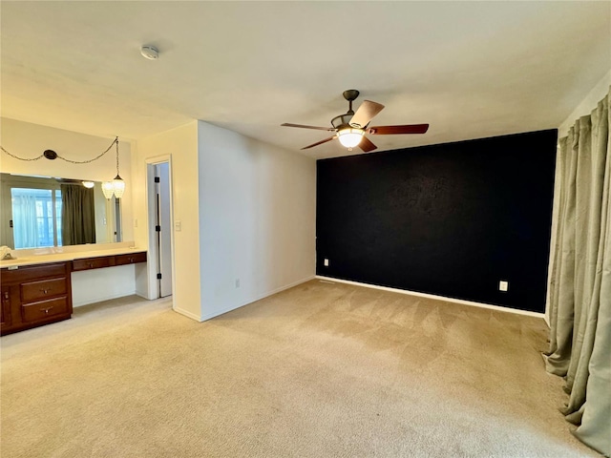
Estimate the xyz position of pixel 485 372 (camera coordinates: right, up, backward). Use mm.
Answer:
(1604, -1280, -2332)

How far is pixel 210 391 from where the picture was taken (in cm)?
207

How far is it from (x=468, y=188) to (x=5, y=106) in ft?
19.1

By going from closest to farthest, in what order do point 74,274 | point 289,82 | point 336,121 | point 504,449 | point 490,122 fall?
point 504,449 → point 289,82 → point 336,121 → point 490,122 → point 74,274

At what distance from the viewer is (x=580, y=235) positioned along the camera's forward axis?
2141mm

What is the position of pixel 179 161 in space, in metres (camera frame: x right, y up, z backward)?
(-1.65, 0.88, -3.44)

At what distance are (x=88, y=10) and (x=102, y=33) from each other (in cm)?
20

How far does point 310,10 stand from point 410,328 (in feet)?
10.6

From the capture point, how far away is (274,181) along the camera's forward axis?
4.39 metres

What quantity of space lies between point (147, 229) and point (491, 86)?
181 inches

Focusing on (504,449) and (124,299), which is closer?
(504,449)

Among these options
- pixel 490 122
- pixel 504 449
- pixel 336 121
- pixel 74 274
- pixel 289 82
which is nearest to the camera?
pixel 504 449

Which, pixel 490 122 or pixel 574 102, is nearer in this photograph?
pixel 574 102

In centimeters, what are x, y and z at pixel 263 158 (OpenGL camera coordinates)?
(-66, 111, -413)

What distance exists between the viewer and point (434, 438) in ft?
5.44

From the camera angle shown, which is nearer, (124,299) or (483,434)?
(483,434)

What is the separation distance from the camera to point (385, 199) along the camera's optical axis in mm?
4688

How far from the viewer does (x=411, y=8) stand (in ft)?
4.54

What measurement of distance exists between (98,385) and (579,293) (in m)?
3.96

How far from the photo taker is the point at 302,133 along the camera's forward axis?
3576 mm

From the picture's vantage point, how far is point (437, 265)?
4.25 m

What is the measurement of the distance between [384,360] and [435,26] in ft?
8.68

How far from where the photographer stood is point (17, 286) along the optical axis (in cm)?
295
